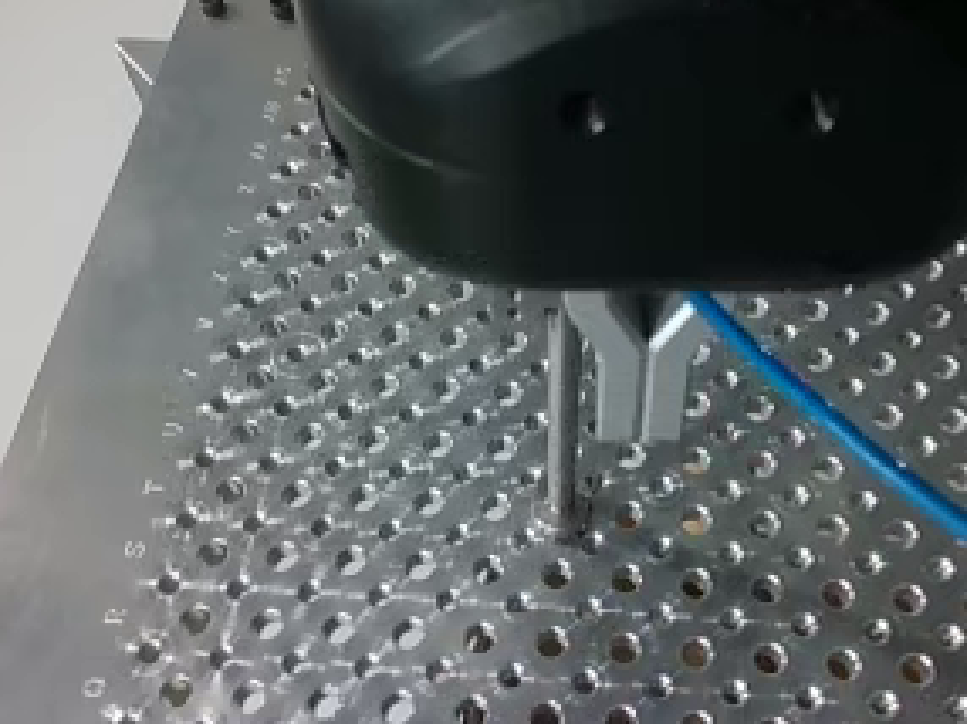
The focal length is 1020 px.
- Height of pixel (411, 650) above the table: 0.0 inches.
